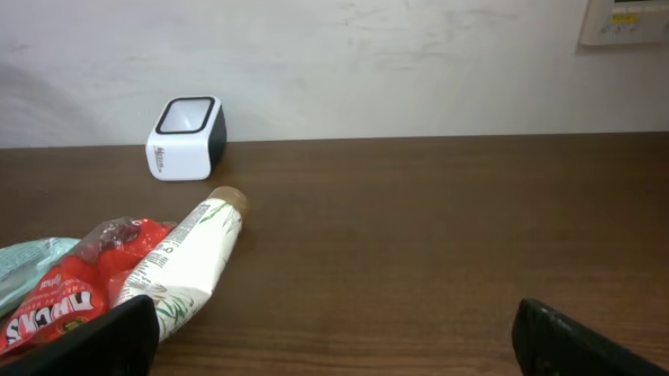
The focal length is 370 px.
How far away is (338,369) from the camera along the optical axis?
26.4 centimetres

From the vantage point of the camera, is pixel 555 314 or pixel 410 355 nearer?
pixel 555 314

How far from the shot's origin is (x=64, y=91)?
2.012 feet

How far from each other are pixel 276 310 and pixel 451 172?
12.52 inches

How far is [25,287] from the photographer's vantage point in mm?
316

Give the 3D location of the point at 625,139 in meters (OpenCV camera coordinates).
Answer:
(0.472, -0.080, 0.587)

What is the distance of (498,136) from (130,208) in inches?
22.40

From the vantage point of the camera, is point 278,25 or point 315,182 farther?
point 278,25

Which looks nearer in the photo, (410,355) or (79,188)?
(410,355)

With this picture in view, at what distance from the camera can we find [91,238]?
13.15 inches

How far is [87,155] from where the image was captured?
24.50 inches

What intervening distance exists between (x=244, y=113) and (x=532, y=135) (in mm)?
486

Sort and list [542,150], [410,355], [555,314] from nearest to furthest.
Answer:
[555,314], [410,355], [542,150]

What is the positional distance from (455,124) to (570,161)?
178 millimetres

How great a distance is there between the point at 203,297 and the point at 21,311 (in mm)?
136

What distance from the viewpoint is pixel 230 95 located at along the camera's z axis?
0.603 m

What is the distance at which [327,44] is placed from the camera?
55.5 cm

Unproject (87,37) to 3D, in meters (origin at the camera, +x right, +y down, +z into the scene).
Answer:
(-0.389, -0.237, 0.565)

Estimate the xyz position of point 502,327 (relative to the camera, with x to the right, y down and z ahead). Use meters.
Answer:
(0.133, 0.110, 0.289)

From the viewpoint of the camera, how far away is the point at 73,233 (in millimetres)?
425

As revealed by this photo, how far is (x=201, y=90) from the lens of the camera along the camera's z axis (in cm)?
60.1

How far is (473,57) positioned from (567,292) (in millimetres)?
377

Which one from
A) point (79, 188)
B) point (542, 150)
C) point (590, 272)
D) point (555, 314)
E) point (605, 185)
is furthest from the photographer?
point (542, 150)
